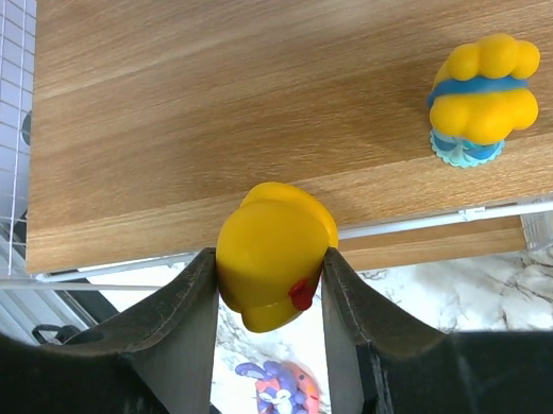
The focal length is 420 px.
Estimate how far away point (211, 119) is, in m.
0.198
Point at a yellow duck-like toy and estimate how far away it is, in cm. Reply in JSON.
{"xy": [275, 240], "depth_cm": 13.0}
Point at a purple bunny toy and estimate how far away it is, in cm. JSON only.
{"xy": [282, 401], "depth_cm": 37.2}
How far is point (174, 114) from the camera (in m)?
0.205
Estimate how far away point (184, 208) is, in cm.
19.3
